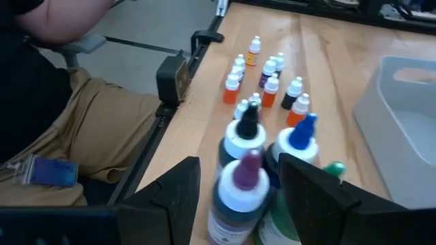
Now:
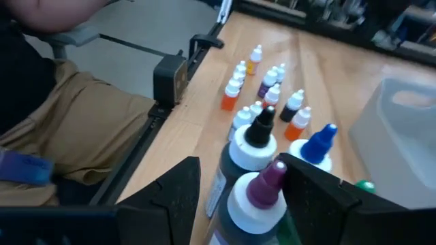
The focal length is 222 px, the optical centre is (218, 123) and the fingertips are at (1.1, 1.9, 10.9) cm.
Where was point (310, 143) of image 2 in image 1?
[296, 131]
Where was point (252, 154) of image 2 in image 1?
[243, 145]
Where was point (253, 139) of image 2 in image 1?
[243, 132]
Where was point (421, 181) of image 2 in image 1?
[420, 157]
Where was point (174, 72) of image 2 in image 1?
[174, 73]
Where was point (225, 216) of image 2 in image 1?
[216, 199]
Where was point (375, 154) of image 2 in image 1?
[377, 132]
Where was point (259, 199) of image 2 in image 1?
[242, 182]
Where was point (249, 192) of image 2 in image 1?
[233, 177]
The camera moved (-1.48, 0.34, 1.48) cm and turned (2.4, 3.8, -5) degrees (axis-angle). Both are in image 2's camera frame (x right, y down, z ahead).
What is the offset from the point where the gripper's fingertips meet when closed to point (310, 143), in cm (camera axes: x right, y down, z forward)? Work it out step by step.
In image 1: (296, 131)
Lens distortion: small
With the camera's turn undone = (296, 131) rotated by (-2.4, -3.8, 5) degrees = (279, 146)
Parallax in x = 279 - 310 = -31 px
Pixels from centre = 279 - 218 = 61 px
Depth = (focal length * move right - pixels from centre * move ahead) / parallax = (222 * (-1.48) - 61 * 1.48) / (-31) = (-328.56 - 90.28) / (-31) = -418.84 / (-31) = 13.5 cm
Right of the camera = (x - centre x) * depth / focal length = (310 - 218) * 13.5 / 222 = 5.6 cm
Down from the camera = (y - centre y) * depth / focal length = (143 - 123) * 13.5 / 222 = 1.2 cm
Offset = (right, down, depth) - fingertips = (5.6, 1.2, 13.5) - (1.1, 1.9, 10.9) = (4.5, -0.7, 2.6) cm
Between the fingers? no
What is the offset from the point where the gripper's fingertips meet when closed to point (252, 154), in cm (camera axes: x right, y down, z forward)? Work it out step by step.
In image 1: (243, 145)
Lens distortion: small
With the camera's turn undone = (243, 145) rotated by (-2.4, -3.8, 5) degrees = (226, 156)
Parallax in x = 226 - 252 = -26 px
Pixels from centre = 226 - 218 = 8 px
Depth = (focal length * move right - pixels from centre * move ahead) / parallax = (222 * (-1.48) - 8 * 1.48) / (-26) = (-328.56 - 11.84) / (-26) = -340.4 / (-26) = 13.1 cm
Right of the camera = (x - centre x) * depth / focal length = (252 - 218) * 13.1 / 222 = 2.0 cm
Down from the camera = (y - centre y) * depth / focal length = (154 - 123) * 13.1 / 222 = 1.8 cm
Offset = (right, down, depth) - fingertips = (2.0, 1.8, 13.1) - (1.1, 1.9, 10.9) = (0.9, -0.1, 2.2) cm
Between the fingers? no
